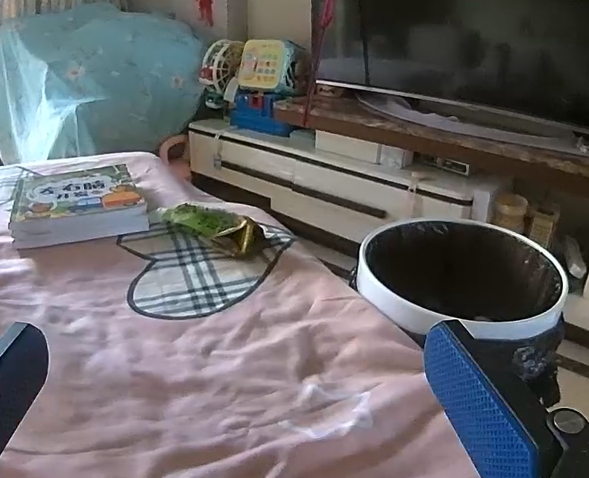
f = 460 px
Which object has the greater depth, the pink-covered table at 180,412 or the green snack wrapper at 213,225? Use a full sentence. Between the pink-covered table at 180,412 and the green snack wrapper at 213,225, the object deeper in the scene is the green snack wrapper.
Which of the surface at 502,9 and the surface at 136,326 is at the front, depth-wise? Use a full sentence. Measured from the camera, the closer of the surface at 502,9 and the surface at 136,326 is the surface at 136,326.
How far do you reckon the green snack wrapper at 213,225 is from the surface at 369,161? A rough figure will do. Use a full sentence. distance from the green snack wrapper at 213,225 to the surface at 369,161 is roughly 971 mm
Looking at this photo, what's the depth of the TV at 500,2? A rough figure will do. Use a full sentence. The distance between the lens and the TV at 500,2 is 1074 mm.
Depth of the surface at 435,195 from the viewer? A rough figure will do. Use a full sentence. The surface at 435,195 lies at roughly 1194 mm from the camera.
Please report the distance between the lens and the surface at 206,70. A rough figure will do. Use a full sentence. The camera is separated from the surface at 206,70 by 1752 mm.
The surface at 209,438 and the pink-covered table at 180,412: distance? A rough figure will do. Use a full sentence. As the crow flies, the surface at 209,438 to the pink-covered table at 180,412 is 29 mm.
